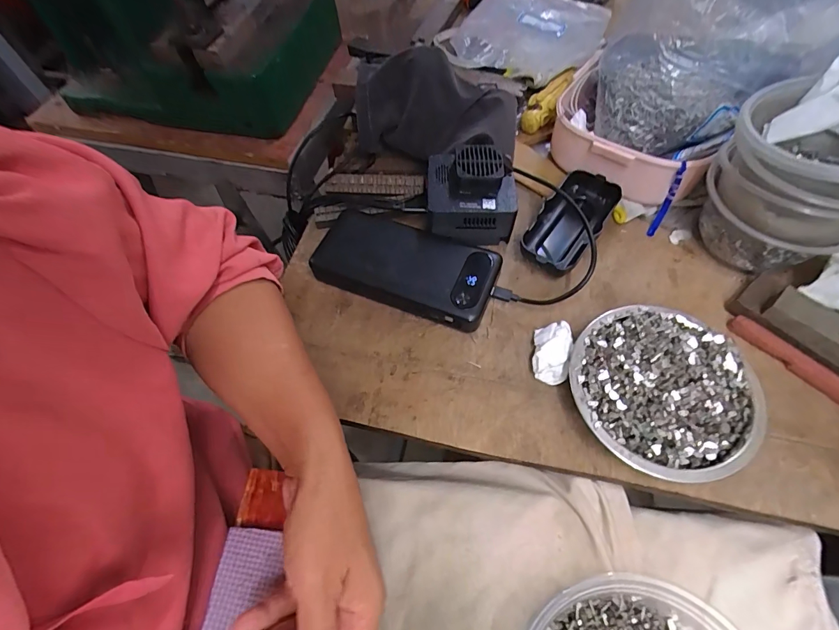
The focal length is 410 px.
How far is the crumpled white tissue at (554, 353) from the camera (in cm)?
31.4
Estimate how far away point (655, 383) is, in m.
0.276
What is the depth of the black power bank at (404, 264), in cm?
35.3
